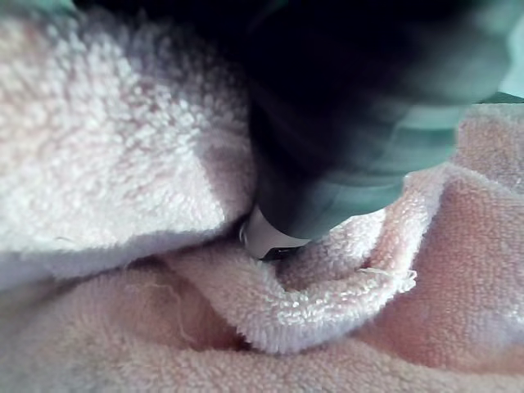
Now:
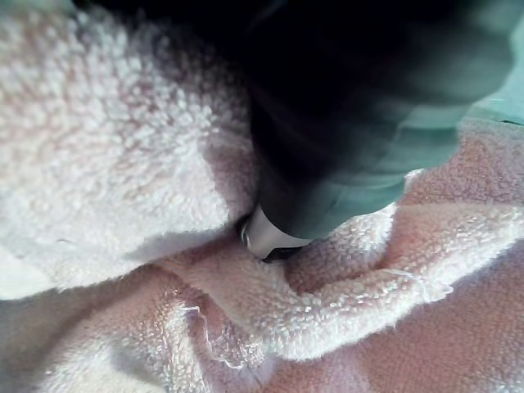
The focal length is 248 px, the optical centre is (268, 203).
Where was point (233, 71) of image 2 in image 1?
on the gripper
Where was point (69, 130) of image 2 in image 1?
moved
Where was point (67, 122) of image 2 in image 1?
moved
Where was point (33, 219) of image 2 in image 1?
moved
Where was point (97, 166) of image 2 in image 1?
moved
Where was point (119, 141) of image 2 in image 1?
moved
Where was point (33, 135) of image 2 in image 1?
moved
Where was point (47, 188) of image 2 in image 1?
moved
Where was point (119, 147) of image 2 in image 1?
moved
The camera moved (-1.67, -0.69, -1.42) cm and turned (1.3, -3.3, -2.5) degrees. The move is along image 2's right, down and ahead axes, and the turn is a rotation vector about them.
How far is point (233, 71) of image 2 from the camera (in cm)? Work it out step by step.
Match in image 1: it moves with the camera, so can't triangulate
Estimated depth ≈ 7.0 cm
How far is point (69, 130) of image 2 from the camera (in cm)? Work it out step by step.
Match in image 1: it moved, so can't triangulate
Estimated depth ≈ 6.5 cm
